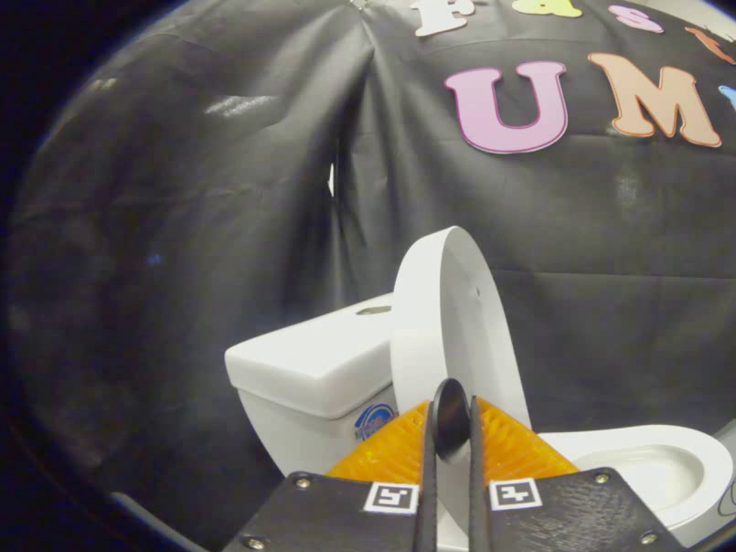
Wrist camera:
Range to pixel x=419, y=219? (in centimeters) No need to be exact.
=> Approx. 72 cm.
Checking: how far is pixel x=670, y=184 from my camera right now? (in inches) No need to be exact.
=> Approx. 15 in.
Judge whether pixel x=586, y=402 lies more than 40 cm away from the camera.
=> Yes.
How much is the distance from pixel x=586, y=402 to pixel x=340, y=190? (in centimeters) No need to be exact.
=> Approx. 87 cm.
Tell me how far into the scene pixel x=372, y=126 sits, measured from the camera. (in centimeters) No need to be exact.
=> Approx. 70 cm.
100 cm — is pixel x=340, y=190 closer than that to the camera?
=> Yes.
